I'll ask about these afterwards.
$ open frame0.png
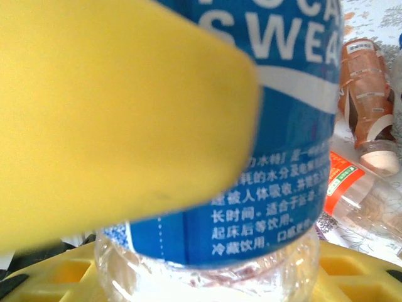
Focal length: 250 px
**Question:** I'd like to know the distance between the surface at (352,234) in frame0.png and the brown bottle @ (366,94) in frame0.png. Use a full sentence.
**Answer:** As the crow flies, the surface at (352,234) in frame0.png to the brown bottle @ (366,94) in frame0.png is 14.9 cm.

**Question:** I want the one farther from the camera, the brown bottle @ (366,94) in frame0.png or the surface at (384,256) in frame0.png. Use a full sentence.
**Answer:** For the brown bottle @ (366,94) in frame0.png versus the surface at (384,256) in frame0.png, the deeper object is the brown bottle @ (366,94) in frame0.png.

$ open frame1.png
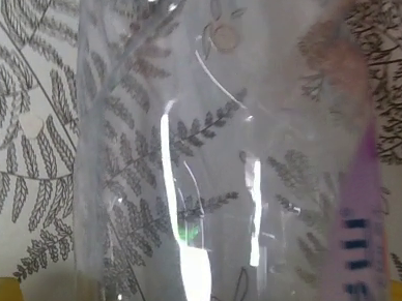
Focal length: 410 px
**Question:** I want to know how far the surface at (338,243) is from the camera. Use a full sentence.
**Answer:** The distance between the lens and the surface at (338,243) is 10.8 cm.

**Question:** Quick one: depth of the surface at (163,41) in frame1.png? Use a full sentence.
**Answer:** Seen from the camera, the surface at (163,41) in frame1.png lies at a depth of 11.0 cm.

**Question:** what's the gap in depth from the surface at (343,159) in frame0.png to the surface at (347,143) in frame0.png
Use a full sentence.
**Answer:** Seen from the camera, the surface at (347,143) in frame0.png lies further off than the surface at (343,159) in frame0.png by about 6.2 cm.

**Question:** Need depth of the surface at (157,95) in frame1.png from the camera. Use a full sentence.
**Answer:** The distance between the lens and the surface at (157,95) in frame1.png is 10.8 cm.

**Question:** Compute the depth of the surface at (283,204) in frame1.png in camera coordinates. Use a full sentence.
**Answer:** Looking through the camera, the surface at (283,204) in frame1.png is about 10.9 cm away.

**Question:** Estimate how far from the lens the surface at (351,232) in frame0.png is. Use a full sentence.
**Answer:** The camera is separated from the surface at (351,232) in frame0.png by 24.7 cm.

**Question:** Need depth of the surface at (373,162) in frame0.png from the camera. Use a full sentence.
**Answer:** The surface at (373,162) in frame0.png has a depth from the camera of 24.3 cm.

